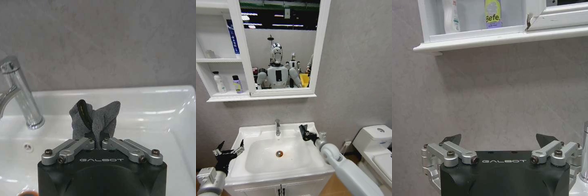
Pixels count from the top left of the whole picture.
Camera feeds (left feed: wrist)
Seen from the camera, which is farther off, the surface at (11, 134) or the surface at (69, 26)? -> the surface at (11, 134)
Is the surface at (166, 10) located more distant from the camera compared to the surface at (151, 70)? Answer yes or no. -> no
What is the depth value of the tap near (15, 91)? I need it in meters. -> roughly 0.338 m
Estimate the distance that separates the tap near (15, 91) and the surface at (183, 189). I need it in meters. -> roughly 0.365 m
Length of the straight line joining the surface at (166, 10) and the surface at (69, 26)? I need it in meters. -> roughly 0.198 m
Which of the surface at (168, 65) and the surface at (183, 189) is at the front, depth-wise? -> the surface at (183, 189)
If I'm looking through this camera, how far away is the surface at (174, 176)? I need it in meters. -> roughly 0.286 m
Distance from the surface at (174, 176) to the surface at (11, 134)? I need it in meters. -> roughly 0.388 m
